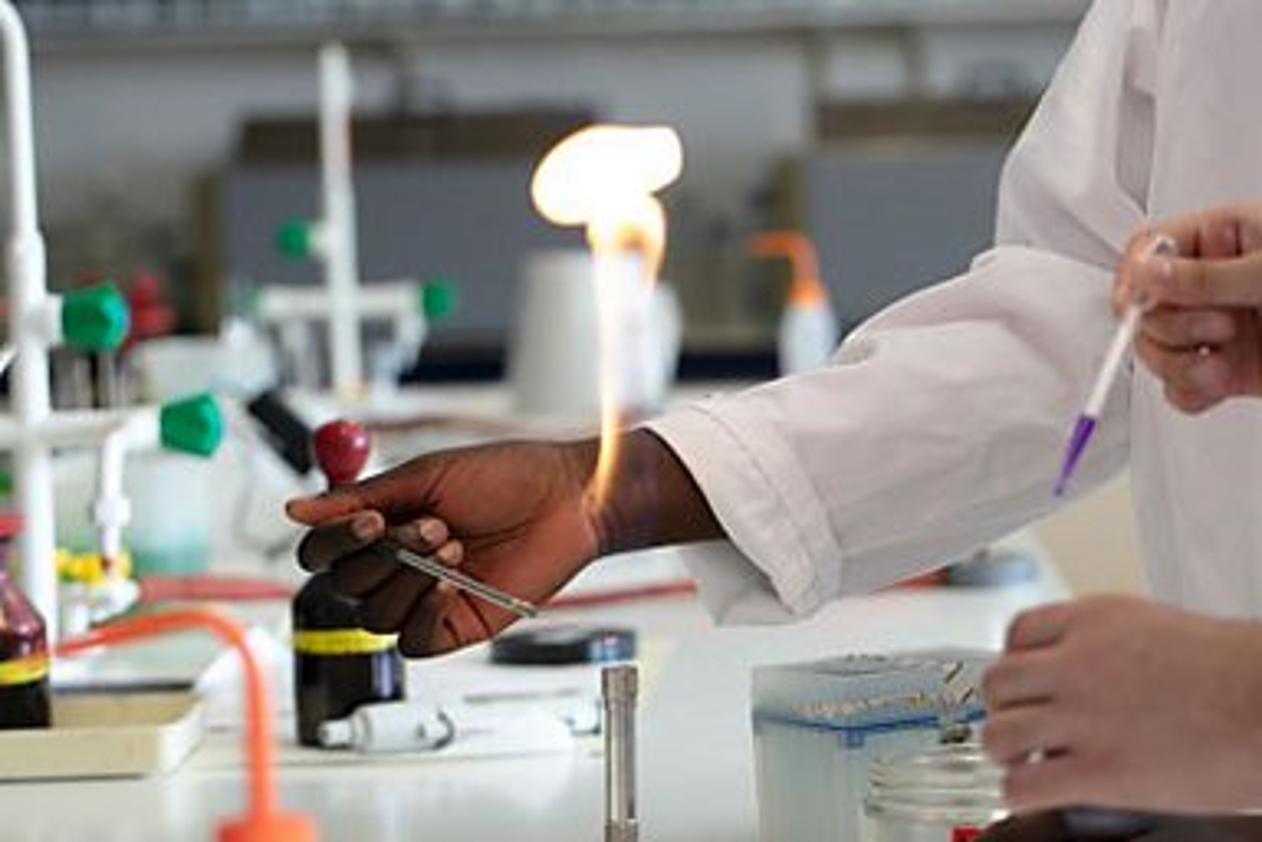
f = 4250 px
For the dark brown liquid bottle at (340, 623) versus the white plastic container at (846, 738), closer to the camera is the white plastic container.
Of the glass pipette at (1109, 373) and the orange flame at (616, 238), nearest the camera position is the glass pipette.
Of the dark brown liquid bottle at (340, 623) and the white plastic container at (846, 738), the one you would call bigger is the dark brown liquid bottle.
